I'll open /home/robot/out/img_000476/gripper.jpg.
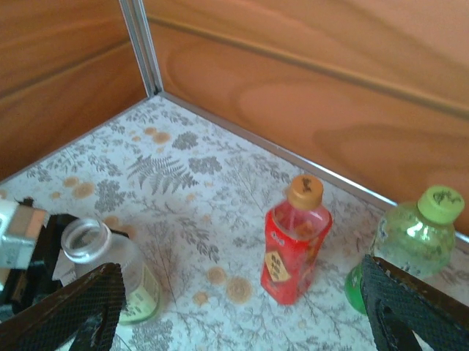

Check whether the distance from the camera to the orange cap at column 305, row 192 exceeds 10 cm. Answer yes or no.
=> yes
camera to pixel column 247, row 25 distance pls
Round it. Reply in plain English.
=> Roughly 51 cm from the viewpoint.
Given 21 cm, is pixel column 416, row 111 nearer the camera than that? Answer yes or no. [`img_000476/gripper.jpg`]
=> no
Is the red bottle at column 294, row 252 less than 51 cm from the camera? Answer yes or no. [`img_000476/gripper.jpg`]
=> yes
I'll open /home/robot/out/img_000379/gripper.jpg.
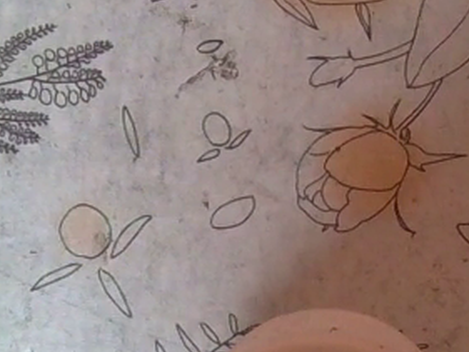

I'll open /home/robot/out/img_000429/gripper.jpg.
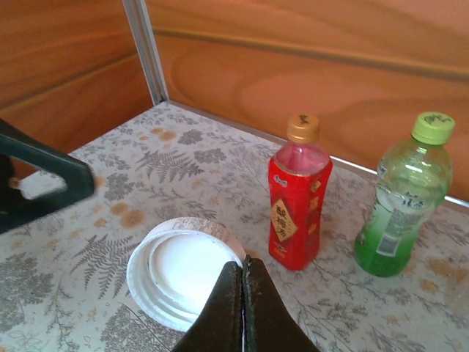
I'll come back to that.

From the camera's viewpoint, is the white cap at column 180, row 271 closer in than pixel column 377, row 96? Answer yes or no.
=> yes
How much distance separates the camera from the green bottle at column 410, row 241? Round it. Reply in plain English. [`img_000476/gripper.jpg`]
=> I'd say 26 cm.
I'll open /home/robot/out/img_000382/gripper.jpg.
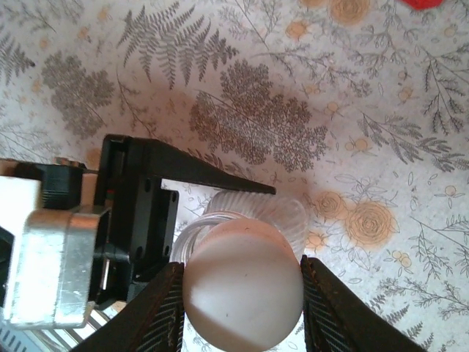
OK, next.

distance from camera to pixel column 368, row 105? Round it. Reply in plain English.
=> It's roughly 28 cm from the lens.
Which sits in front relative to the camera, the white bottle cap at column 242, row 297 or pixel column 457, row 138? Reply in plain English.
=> Should be the white bottle cap at column 242, row 297.
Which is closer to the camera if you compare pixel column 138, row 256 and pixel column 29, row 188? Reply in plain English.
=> Pixel column 29, row 188 is closest.
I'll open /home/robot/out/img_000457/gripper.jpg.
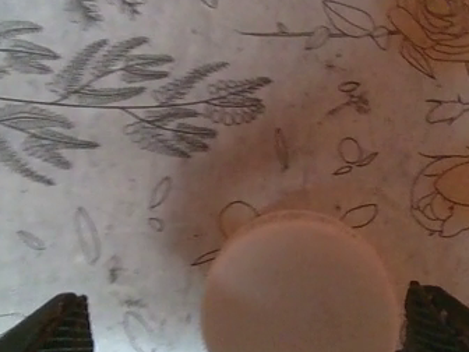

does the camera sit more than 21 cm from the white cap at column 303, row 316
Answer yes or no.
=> no
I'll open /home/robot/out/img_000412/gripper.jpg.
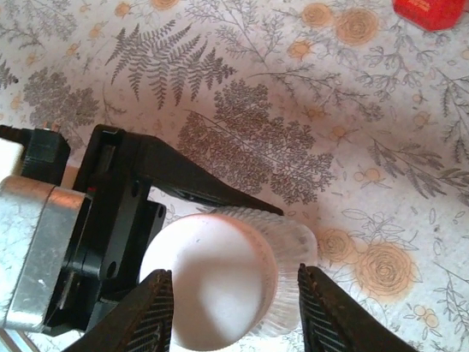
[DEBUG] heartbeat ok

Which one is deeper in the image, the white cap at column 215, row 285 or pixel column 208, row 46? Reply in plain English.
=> Pixel column 208, row 46 is more distant.
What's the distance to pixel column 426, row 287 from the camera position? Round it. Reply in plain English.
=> Somewhere near 26 cm.
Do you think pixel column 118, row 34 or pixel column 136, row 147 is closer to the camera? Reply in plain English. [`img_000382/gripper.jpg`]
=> Pixel column 136, row 147, it seems.
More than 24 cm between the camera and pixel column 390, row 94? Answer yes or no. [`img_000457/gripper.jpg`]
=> no
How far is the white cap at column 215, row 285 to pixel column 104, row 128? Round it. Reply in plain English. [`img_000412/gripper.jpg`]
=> roughly 11 cm
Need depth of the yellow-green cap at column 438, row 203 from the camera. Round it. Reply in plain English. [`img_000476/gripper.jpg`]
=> Maybe 24 cm.
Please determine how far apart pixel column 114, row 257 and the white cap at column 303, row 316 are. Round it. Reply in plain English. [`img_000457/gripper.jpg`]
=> I get 4 cm.
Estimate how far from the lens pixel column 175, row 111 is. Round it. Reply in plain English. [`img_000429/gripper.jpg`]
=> Looks like 77 cm.
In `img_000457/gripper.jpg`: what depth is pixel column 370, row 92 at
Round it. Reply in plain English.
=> 11 cm or so.
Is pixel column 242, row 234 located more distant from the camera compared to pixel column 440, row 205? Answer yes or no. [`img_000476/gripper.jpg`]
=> yes
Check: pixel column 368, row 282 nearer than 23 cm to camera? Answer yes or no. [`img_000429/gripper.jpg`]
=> no
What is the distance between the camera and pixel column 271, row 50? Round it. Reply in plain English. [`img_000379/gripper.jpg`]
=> 11 cm, roughly.
